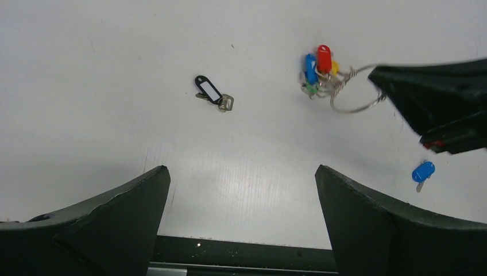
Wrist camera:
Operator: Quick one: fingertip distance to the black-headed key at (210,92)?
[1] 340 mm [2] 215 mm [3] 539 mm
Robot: [2] 215 mm
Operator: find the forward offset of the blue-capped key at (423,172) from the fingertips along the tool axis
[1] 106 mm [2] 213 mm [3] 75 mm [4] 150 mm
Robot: [4] 150 mm
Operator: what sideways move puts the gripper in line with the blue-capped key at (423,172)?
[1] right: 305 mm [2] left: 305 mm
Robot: [1] right: 305 mm
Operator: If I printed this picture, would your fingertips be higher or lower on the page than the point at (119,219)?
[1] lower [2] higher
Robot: [2] higher
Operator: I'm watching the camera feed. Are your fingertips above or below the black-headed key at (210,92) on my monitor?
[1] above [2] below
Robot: [2] below
